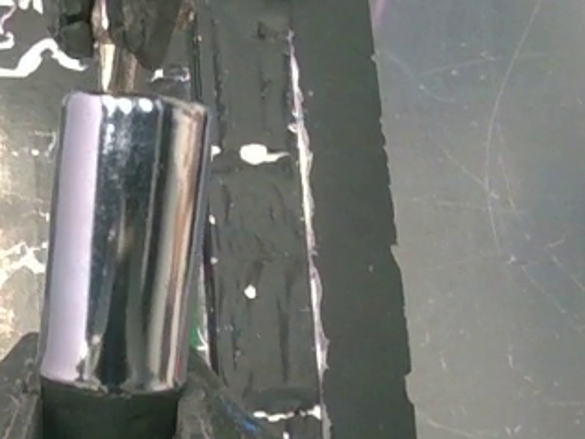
Give me the depth of the spot at (202,39). (Unit: centimeters)
Answer: around 54.7 cm
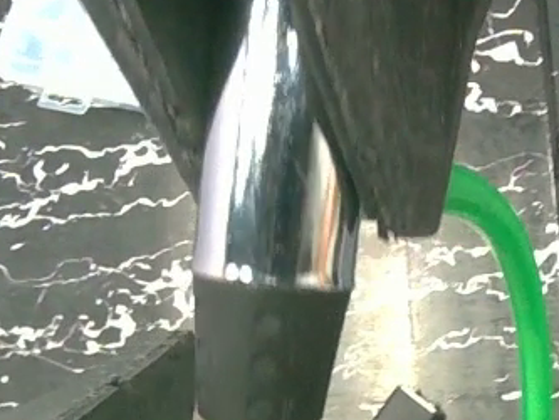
Give me the depth of the spot at (235,283). (Unit: centimeters)
Answer: around 8.8 cm
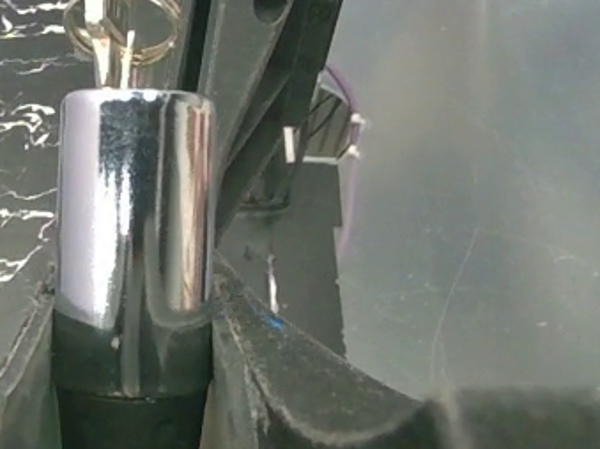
Give me the depth of the spot at (238,320). (Unit: centimeters)
Answer: around 10.1 cm
